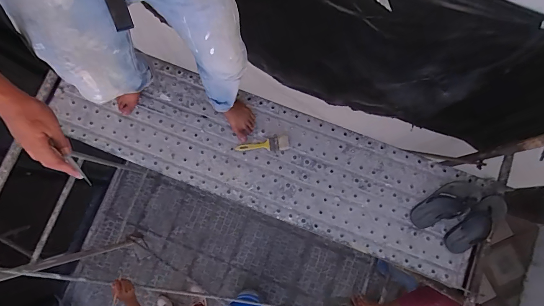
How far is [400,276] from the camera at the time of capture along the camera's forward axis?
2.064 meters

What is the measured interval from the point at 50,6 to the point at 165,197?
246.0 cm

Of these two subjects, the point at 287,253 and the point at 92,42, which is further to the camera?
the point at 287,253

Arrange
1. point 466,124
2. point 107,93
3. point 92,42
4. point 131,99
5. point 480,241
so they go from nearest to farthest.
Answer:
point 92,42 < point 107,93 < point 480,241 < point 131,99 < point 466,124

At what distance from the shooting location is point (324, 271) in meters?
2.666

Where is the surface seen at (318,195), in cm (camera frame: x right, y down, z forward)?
(17.7, 16.1, 114.6)

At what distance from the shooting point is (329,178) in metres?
1.153

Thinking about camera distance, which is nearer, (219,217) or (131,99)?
(131,99)

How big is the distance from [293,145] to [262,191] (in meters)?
0.212

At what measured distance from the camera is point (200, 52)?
700 mm

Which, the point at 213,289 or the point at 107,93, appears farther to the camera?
the point at 213,289

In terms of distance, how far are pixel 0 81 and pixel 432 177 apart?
1.217 m

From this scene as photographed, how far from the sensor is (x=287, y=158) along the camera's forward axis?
1.167 metres

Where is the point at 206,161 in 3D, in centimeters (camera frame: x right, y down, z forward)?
(-24.8, 3.5, 117.5)

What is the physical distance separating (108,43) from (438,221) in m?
1.143

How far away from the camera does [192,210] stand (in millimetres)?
2782

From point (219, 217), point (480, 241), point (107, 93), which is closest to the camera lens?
point (107, 93)

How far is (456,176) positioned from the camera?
3.714 feet

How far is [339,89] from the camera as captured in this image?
1421 mm

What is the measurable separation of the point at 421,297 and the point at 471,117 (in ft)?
2.747

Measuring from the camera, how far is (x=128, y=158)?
1186 mm

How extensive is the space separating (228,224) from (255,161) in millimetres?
1739

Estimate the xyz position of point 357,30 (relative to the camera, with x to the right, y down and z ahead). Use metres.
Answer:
(0.295, -0.422, 1.067)
